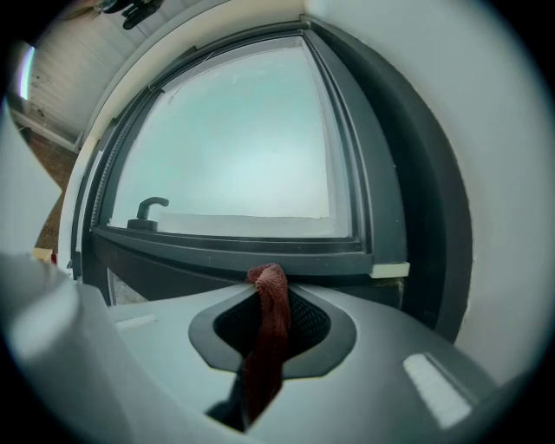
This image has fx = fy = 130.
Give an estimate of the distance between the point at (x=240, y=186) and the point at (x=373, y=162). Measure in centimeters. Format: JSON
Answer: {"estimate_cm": 18.6}
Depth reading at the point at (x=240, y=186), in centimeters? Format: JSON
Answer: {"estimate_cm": 21.1}
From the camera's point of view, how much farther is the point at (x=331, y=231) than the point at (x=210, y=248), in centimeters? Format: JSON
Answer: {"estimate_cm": 4.1}
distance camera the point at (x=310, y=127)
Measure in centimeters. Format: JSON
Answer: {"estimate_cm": 20.8}
